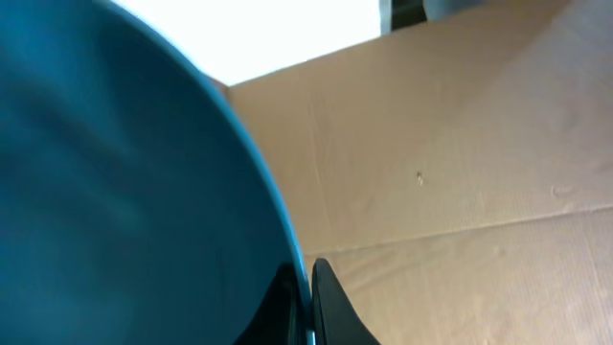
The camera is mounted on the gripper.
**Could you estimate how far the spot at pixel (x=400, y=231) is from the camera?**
Around 61.1 cm

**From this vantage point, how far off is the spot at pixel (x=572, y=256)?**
Around 52.8 cm

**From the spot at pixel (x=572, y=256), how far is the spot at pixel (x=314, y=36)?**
Around 59.5 cm

